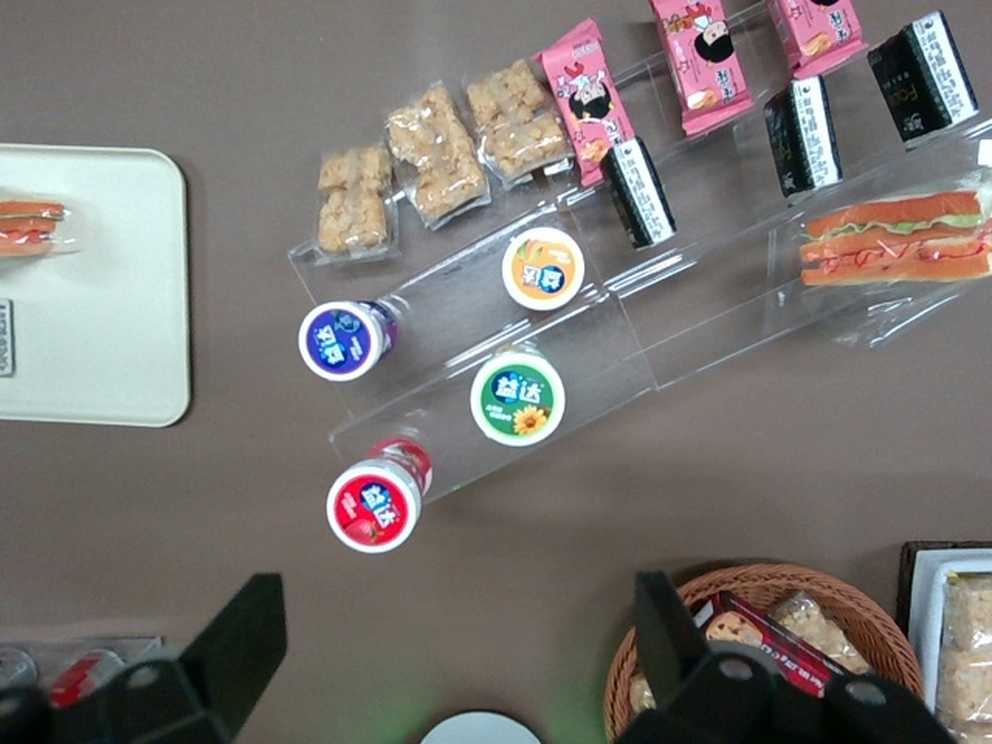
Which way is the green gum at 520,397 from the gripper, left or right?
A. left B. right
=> B
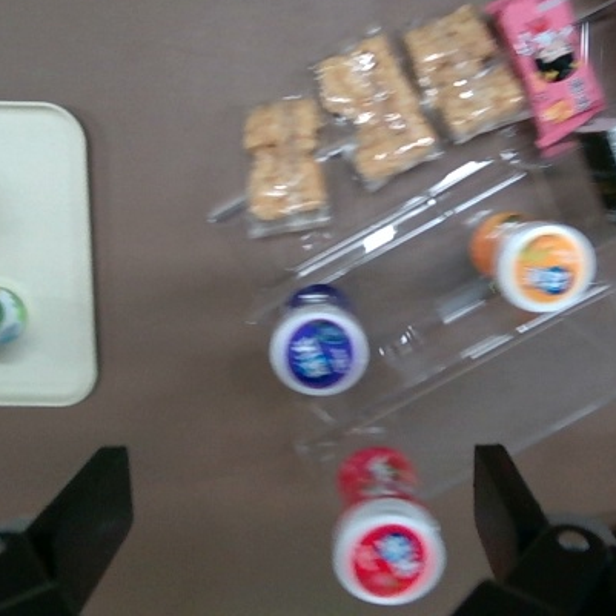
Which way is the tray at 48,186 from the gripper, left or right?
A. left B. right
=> A
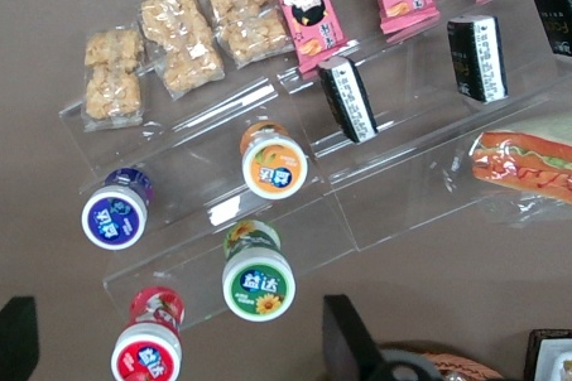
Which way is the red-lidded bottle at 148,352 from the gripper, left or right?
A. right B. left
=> B
